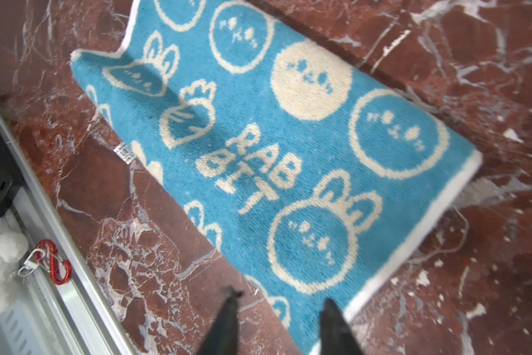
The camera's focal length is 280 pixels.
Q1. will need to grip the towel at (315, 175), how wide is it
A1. 5.2 inches.

